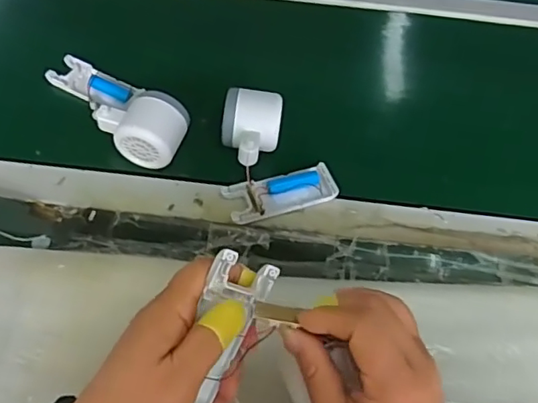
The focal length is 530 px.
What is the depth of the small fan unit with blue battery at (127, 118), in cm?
54.7
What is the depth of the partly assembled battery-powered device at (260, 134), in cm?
50.7
